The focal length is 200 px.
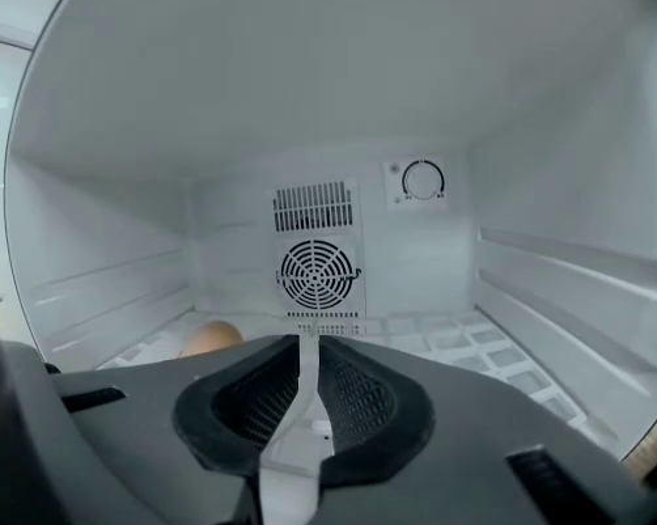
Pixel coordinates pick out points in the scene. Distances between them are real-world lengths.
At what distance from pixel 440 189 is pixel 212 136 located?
22.3 centimetres

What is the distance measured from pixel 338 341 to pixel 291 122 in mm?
152

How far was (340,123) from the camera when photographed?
135mm

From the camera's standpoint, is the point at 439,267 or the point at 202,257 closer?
the point at 439,267

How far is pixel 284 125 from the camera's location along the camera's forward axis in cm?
12.8

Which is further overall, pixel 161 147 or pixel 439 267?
pixel 439 267

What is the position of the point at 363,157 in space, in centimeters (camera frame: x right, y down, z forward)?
(3.9, -10.9, 19.0)

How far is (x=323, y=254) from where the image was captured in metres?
0.218

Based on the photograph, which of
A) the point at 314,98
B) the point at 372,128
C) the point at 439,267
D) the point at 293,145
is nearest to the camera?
the point at 314,98

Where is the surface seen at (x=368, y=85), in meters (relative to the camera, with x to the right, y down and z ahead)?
(0.026, -0.101, 0.089)

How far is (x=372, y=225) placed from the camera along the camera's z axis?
20.9cm

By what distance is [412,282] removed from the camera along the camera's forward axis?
0.707ft

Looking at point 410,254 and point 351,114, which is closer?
point 351,114

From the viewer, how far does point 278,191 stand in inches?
8.36

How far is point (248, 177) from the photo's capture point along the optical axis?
210 millimetres

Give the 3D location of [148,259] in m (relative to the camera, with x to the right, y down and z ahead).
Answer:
(-0.202, 0.002, 0.172)

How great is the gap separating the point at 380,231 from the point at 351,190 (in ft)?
0.175

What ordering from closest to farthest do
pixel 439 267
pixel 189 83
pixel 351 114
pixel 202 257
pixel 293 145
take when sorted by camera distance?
pixel 189 83, pixel 351 114, pixel 293 145, pixel 439 267, pixel 202 257

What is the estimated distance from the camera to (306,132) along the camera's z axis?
147 mm

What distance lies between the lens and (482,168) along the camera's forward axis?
0.494ft

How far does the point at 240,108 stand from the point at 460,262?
9.70 inches

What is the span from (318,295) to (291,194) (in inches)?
4.73

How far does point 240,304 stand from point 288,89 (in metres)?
0.251
